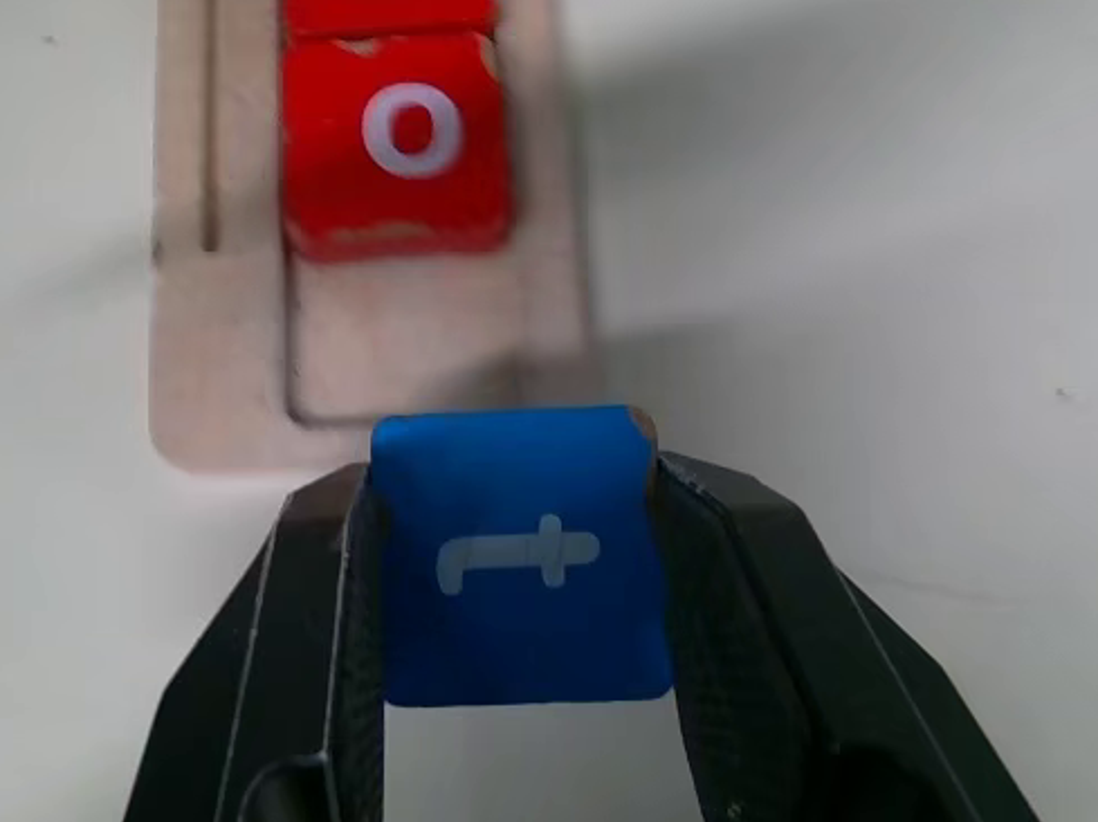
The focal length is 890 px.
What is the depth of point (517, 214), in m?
0.130
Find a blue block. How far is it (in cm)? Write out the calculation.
Position in the image: (522, 582)
Edge pixels: (509, 412), (529, 701)
Apparent size = sqrt((529 - 509)^2 + (701 - 412)^2) = 290 px
Physical size ≈ 3.1 cm
Depth = focal length * physical size / apparent size = 890 * 3.1 / 290 = 9.5 cm
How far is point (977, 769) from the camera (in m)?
0.059
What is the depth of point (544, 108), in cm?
13.4
